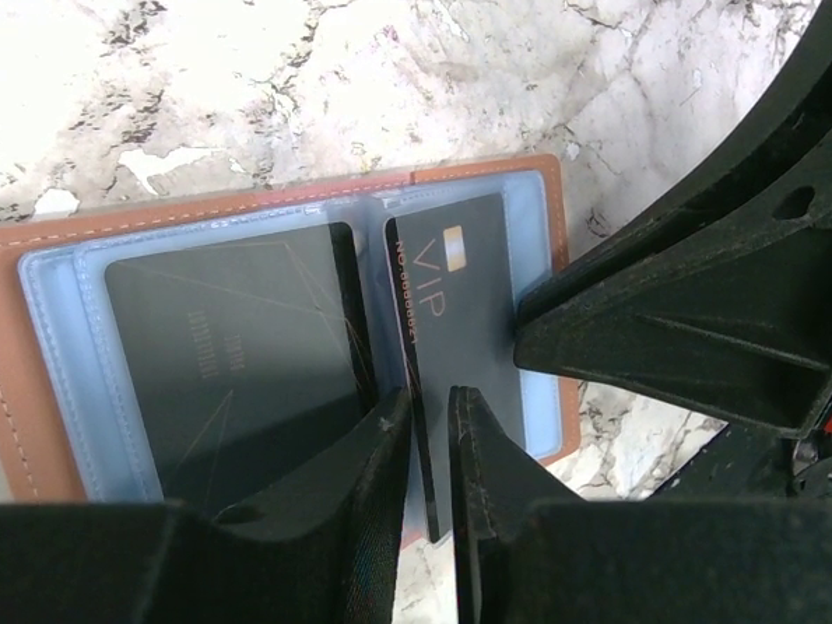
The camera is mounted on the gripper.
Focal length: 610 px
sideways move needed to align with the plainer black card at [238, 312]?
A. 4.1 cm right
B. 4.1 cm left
B. 4.1 cm left
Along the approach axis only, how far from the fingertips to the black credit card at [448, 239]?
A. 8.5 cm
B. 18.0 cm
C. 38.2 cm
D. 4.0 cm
D. 4.0 cm
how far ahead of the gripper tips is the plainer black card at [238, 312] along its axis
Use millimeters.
5 mm
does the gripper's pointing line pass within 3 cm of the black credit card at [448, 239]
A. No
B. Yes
B. Yes
